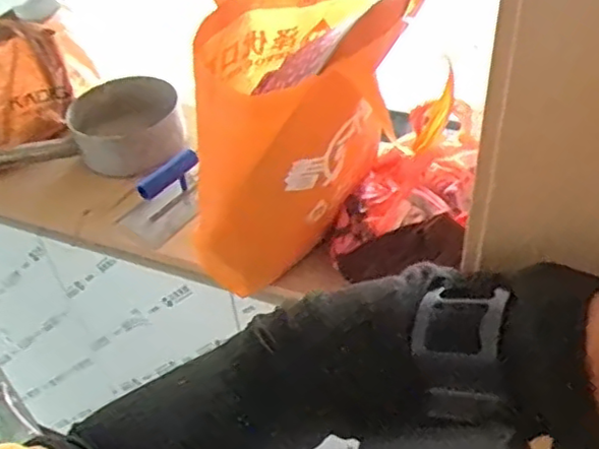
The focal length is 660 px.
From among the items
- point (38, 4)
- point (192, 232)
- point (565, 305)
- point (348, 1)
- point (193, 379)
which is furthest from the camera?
point (38, 4)

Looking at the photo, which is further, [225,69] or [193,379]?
[225,69]

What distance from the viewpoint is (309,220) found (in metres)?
0.80

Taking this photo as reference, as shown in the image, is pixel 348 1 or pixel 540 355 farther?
pixel 348 1

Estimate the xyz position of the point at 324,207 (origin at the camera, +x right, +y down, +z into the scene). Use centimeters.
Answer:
(3.0, -2.0, 79.1)

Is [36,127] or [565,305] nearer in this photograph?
[565,305]

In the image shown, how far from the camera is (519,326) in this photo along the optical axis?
23.4 cm

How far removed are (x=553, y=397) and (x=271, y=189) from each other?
549mm

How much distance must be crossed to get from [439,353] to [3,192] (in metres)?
1.02

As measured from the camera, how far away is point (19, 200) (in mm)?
1101

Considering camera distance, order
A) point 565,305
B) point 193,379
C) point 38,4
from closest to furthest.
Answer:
point 565,305 → point 193,379 → point 38,4

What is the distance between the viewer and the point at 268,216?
81.0 centimetres

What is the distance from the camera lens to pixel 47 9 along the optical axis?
135.0 cm

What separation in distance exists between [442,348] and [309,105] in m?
0.46

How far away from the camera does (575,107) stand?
0.26m

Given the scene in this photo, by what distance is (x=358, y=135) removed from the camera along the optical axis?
81.4 centimetres

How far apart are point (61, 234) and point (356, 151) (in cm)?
51.3

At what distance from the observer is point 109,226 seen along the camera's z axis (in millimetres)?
1017

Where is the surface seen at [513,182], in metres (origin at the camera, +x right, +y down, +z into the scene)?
(0.088, -0.017, 0.274)

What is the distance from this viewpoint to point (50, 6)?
1.32 metres

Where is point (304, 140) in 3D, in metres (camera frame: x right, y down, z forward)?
(0.006, -0.092, 0.731)

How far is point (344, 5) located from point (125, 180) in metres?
0.48

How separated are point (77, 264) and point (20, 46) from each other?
0.39 m
